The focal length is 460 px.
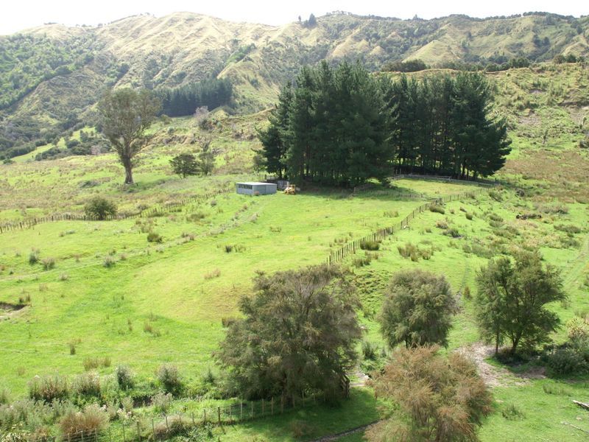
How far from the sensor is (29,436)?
54.1 feet

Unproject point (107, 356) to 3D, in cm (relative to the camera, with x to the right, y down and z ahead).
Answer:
(-951, 692, 2348)

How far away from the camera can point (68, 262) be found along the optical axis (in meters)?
37.1

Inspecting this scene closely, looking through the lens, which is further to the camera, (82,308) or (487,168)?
(487,168)

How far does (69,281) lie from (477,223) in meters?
37.4

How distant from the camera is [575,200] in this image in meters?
59.4

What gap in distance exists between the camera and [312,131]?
211ft

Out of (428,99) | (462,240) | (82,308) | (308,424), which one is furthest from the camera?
(428,99)

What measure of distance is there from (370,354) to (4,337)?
20.1 meters

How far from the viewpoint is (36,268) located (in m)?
35.6

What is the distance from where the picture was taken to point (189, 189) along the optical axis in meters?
72.2

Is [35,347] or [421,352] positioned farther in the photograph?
[35,347]

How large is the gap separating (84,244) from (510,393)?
35352 millimetres

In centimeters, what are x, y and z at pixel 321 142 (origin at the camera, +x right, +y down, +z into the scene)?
(374, -1090, 6406)

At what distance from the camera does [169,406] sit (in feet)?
64.3

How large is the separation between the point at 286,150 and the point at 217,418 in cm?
5324

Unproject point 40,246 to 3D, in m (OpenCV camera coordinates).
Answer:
(-22.63, 2.27, 41.09)

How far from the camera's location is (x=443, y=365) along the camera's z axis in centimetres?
1523

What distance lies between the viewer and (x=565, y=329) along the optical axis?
89.2ft

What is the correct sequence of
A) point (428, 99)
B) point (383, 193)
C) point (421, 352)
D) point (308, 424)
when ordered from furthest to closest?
1. point (428, 99)
2. point (383, 193)
3. point (308, 424)
4. point (421, 352)

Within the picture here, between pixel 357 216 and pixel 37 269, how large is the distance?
30204 millimetres

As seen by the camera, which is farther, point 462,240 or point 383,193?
point 383,193

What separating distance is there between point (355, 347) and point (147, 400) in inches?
393
